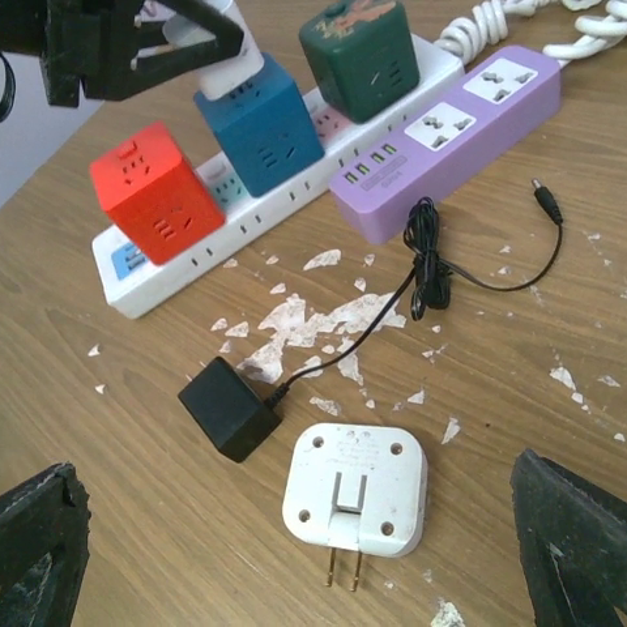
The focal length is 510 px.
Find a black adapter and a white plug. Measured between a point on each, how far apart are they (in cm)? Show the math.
Black adapter: at (237, 421), depth ≈ 26.9 cm
White plug: at (355, 493), depth ≈ 23.6 cm
Difference across the image ≈ 6.5 cm
Depth difference = 26.9 - 23.6 = 3.3 cm
Distance = √(difference across the image² + depth difference²) = √(6.5² + 3.3²) = 7.3 cm
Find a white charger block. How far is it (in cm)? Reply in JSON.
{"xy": [220, 77], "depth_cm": 29.9}
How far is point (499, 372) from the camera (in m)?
0.26
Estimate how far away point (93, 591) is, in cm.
27.8
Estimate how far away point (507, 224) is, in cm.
30.1
